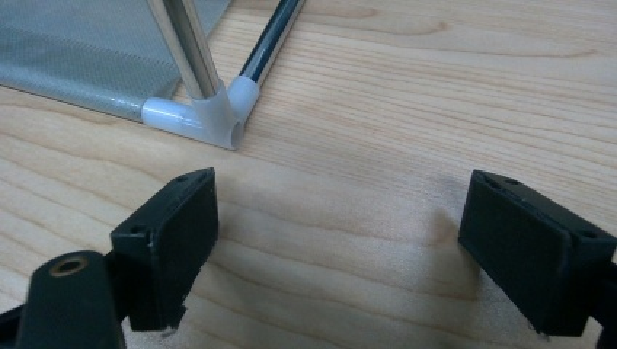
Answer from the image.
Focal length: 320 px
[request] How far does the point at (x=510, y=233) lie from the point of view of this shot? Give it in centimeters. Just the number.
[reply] 7.1
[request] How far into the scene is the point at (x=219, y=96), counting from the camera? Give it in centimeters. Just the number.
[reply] 9.4
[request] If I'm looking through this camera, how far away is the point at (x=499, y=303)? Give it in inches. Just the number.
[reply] 3.6
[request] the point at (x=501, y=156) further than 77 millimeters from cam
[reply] yes
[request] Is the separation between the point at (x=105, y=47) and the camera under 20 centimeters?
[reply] yes
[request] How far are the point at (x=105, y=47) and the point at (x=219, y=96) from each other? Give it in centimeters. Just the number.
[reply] 8.2
